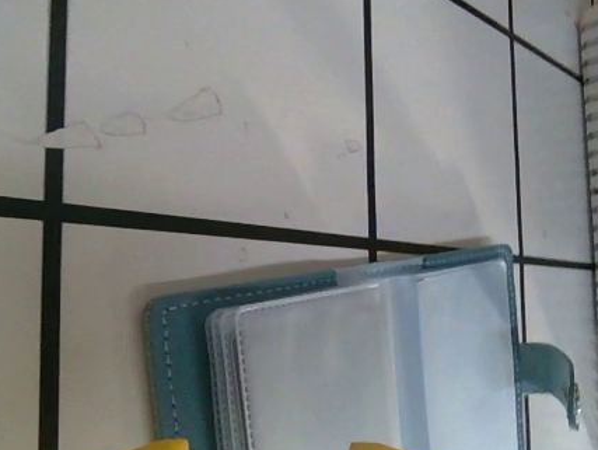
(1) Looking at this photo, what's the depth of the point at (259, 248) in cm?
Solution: 14.4cm.
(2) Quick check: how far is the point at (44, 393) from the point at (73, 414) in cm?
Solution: Somewhere around 0.8cm.
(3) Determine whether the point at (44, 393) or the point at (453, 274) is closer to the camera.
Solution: Looks like the point at (44, 393).
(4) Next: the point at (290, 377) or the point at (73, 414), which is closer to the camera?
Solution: The point at (73, 414) is closest.
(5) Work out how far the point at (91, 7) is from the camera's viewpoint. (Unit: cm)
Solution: Roughly 12.0cm from the viewpoint.
